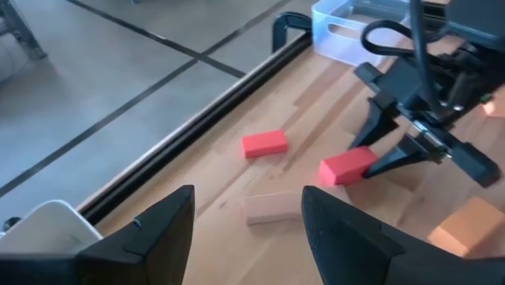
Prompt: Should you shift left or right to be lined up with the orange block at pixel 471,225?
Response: right

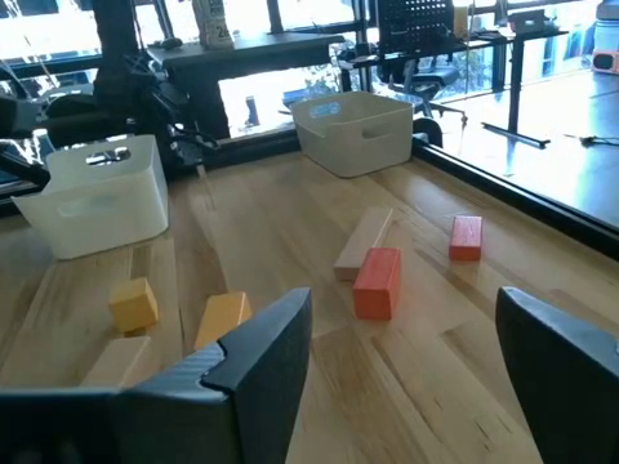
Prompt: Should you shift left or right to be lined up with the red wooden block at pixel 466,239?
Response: right

